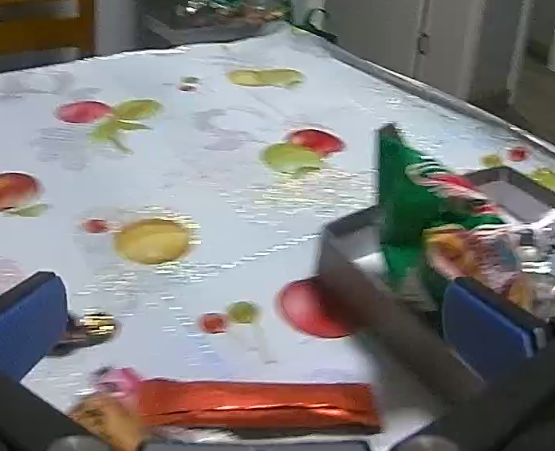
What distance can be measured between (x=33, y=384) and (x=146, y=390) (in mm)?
62

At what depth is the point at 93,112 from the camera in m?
0.562

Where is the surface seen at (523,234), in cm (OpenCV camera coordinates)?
(16.8, 1.0, 38.2)

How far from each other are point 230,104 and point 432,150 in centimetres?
21.0

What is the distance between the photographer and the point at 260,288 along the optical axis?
0.373 m

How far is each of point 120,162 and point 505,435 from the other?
0.456 metres

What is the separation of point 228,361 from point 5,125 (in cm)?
35.3

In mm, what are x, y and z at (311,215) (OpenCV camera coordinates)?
(25, -7, 445)

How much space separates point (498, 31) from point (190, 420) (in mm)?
2601

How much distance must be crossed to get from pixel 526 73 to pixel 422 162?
3.204m

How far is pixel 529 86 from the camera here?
296.5 centimetres

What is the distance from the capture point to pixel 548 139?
8.049ft

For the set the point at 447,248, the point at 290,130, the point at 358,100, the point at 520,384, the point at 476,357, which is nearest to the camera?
the point at 520,384

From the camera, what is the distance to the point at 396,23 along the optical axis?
8.598 ft

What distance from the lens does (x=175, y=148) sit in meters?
0.516

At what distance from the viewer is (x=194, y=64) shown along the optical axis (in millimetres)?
698

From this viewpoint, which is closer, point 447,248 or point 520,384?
point 520,384

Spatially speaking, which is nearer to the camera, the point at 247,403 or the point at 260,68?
the point at 247,403

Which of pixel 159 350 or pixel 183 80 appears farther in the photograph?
pixel 183 80

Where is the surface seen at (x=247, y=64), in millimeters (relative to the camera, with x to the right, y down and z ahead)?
(-36, -195, 704)

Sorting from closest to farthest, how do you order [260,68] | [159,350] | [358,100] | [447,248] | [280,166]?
[447,248]
[159,350]
[280,166]
[358,100]
[260,68]

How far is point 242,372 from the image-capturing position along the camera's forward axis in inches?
12.39

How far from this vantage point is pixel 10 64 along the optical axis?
127.4 cm
